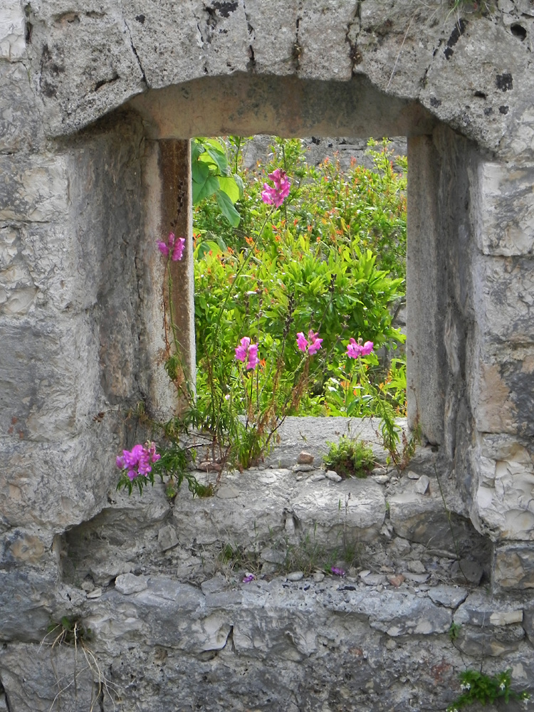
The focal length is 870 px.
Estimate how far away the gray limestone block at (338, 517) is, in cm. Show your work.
Edges: (291, 510), (386, 510)
Physical span ≈ 32.0 cm
Span in the image = 386 − 291 = 95 px
Distance from the camera = focal length × physical span / span in the image = 870 × 32.0 / 95 = 293.1 cm
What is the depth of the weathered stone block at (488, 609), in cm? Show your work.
Edges: (454, 612), (523, 617)
Physical span ≈ 21.7 cm
Span in the image = √((523 − 454)² + (617 − 612)²) = 69 px
Distance from the camera = focal length × physical span / span in the image = 870 × 21.7 / 69 = 273.6 cm
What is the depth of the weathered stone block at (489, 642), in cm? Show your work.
Edges: (453, 640), (523, 639)
Physical span ≈ 22.1 cm
Span in the image = √((523 − 453)² + (640 − 639)²) = 70 px
Distance from the camera = focal length × physical span / span in the image = 870 × 22.1 / 70 = 274.7 cm
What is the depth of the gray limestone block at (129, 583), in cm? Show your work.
Edges: (114, 583), (147, 583)
Physical span ≈ 11.1 cm
Span in the image = 147 − 114 = 33 px
Distance from the camera = focal length × physical span / span in the image = 870 × 11.1 / 33 = 292.6 cm
